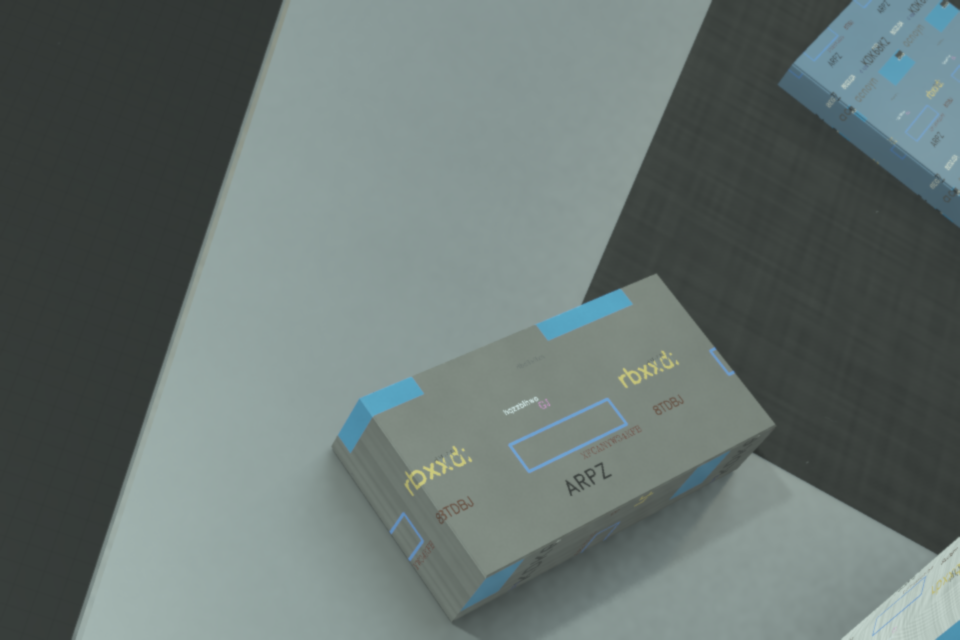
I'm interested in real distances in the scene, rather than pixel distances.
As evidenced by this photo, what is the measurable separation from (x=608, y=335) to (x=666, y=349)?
2.7cm

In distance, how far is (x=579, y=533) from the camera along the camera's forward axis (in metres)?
0.71

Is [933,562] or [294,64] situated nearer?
[933,562]

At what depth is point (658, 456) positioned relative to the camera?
74.0 centimetres

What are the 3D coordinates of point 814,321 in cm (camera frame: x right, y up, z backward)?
(16.1, -0.1, -87.8)

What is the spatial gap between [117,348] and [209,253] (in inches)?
37.42

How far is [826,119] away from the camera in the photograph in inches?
38.21

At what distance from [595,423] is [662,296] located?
84mm

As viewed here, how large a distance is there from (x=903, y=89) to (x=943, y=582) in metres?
0.44

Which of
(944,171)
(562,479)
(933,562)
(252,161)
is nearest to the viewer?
(933,562)

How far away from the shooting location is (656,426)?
749mm

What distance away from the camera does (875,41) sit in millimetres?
1003

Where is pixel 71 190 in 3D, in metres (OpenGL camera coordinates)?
(-0.398, 0.126, -1.774)

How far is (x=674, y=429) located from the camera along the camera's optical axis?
29.60 inches

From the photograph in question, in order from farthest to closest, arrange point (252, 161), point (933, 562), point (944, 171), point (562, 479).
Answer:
point (944, 171) → point (252, 161) → point (562, 479) → point (933, 562)

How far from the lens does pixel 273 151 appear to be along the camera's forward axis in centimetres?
81.1

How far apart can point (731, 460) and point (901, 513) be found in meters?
0.10

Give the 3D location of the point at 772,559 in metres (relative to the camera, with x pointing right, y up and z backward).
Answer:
(0.126, -0.103, -0.781)

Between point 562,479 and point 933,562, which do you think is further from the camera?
point 562,479

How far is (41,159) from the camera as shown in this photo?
1.78 m

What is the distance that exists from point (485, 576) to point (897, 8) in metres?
0.51

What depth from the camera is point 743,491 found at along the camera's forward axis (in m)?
0.80

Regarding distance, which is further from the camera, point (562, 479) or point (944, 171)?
point (944, 171)
